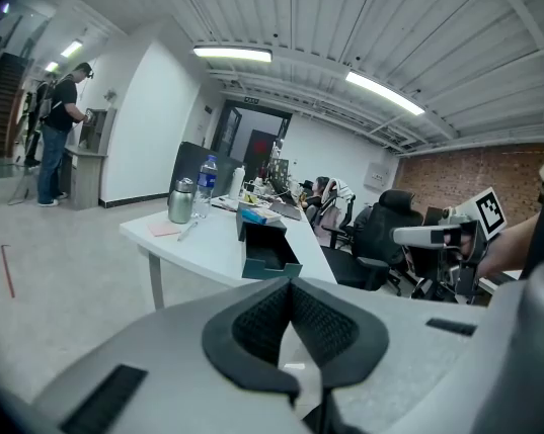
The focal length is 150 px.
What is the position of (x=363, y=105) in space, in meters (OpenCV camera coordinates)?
(1.745, -2.190, 2.219)

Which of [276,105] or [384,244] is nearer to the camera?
[384,244]

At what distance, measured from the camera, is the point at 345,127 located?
3318mm

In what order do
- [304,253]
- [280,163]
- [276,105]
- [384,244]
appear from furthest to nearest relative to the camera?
[276,105], [280,163], [384,244], [304,253]

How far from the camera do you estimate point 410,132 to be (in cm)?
211.4

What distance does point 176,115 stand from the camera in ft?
7.327

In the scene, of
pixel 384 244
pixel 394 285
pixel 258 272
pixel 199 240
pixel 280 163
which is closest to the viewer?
pixel 258 272

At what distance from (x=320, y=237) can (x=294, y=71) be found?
2.864 m

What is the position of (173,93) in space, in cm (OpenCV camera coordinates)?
(-170.9, -200.0, 188.8)

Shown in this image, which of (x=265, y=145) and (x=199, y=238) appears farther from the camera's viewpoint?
(x=265, y=145)

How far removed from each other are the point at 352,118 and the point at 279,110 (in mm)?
1882

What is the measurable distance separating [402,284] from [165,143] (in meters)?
4.722

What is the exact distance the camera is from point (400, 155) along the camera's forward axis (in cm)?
302.2

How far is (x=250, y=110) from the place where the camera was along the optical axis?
3703 mm

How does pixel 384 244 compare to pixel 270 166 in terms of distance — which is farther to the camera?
pixel 270 166

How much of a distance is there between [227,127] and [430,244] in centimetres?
468.4

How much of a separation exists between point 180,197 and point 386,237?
1288mm

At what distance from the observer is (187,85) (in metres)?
2.053

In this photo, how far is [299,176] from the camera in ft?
12.359

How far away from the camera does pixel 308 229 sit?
827mm

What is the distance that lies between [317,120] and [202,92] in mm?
2830

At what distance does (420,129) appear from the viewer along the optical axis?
1962mm

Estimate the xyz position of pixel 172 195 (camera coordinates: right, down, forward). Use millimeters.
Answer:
(-312, -62, 439)
